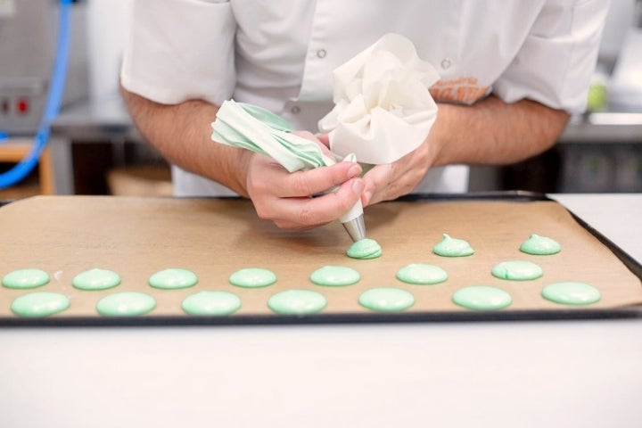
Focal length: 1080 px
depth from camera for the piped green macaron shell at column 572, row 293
33.3 inches.
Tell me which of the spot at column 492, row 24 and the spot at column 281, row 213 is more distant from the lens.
The spot at column 492, row 24.
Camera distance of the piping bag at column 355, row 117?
39.0 inches.
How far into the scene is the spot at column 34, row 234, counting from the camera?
40.2 inches.
